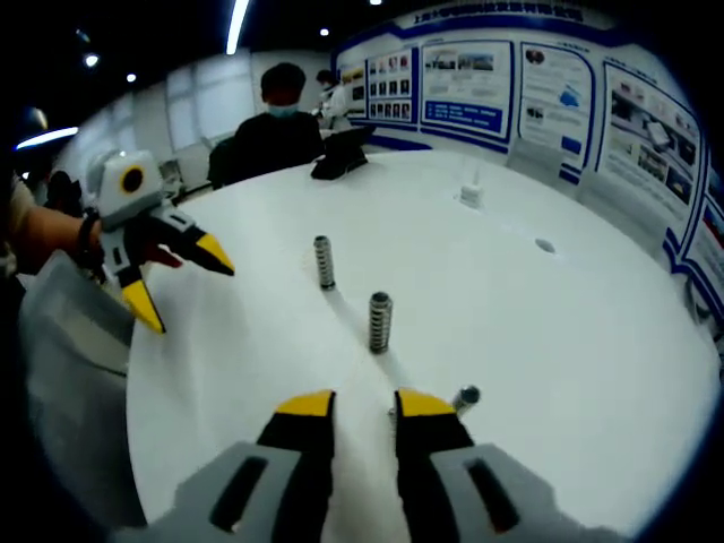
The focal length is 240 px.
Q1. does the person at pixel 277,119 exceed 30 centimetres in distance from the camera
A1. yes

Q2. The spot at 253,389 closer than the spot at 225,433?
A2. no

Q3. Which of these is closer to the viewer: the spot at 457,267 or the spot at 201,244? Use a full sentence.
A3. In this photo, of the spot at 457,267 and the spot at 201,244, the one closer to the camera is the spot at 201,244.

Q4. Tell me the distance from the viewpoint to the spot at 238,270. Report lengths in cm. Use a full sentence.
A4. From the viewpoint of this photo, the spot at 238,270 is 26.7 centimetres away.

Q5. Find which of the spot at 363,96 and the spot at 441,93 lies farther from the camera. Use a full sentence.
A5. Given the spot at 363,96 and the spot at 441,93, the farther one from the lens is the spot at 363,96.

